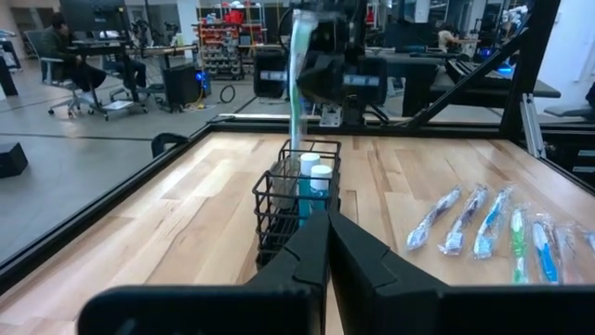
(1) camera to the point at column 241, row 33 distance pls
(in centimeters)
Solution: Approximately 427.5 centimeters.
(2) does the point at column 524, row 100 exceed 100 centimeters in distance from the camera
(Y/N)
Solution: N
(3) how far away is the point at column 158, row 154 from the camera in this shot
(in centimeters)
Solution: About 67.0 centimeters from the camera.
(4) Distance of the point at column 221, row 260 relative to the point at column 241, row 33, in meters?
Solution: Looks like 4.476 meters.
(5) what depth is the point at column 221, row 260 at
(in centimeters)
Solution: Depth: 37.4 centimeters.
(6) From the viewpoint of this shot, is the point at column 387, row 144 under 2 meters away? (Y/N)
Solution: Y
